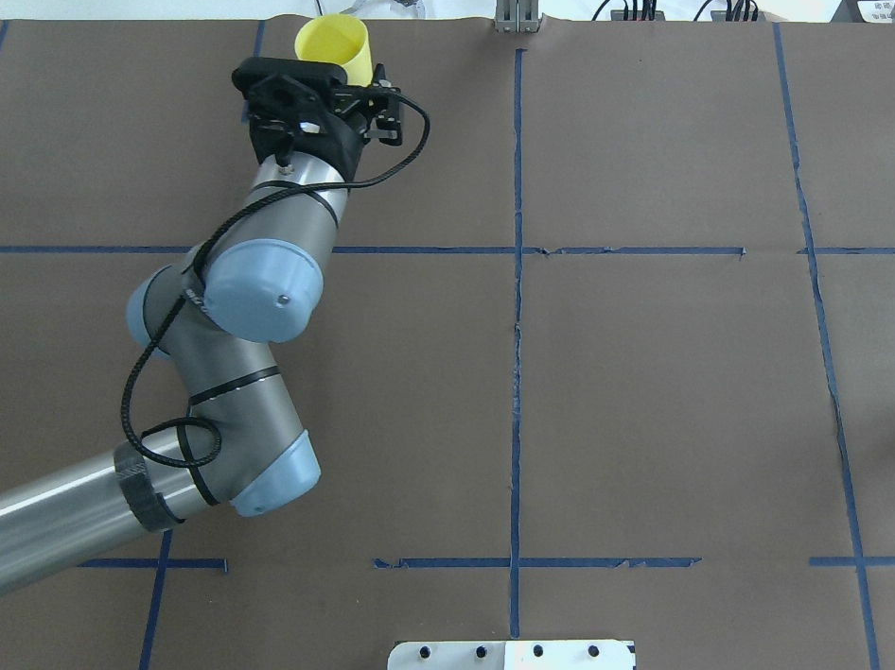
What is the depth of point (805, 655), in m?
0.72
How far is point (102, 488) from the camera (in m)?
0.51
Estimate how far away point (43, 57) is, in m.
1.01
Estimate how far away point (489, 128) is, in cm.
96.9
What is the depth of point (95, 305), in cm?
86.0
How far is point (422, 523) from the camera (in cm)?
77.0
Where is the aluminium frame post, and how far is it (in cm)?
(517, 10), 99.2 cm
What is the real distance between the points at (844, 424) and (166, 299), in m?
0.75
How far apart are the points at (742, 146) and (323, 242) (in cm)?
67.0
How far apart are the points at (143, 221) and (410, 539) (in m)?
0.57
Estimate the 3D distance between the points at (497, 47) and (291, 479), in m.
0.74
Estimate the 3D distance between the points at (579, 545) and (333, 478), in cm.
30.2
